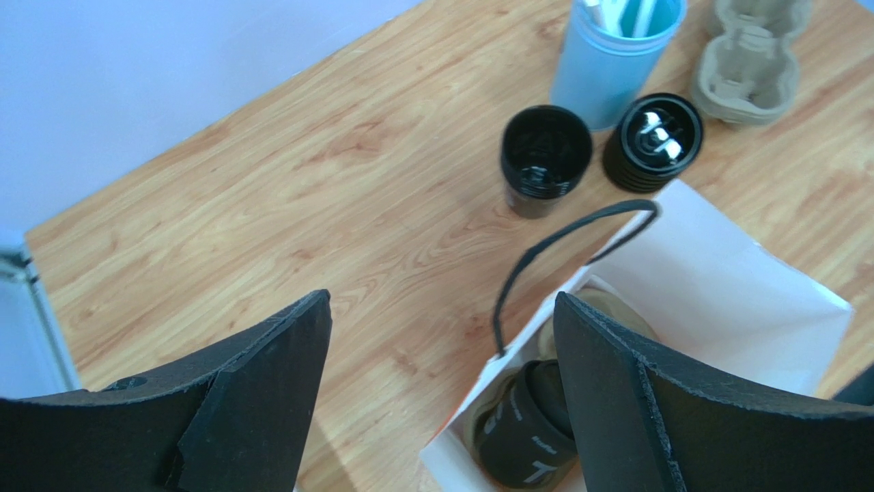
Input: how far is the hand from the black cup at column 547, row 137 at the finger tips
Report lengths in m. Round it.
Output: approx. 0.38 m
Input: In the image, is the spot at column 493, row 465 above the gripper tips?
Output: no
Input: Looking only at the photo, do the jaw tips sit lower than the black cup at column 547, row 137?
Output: yes
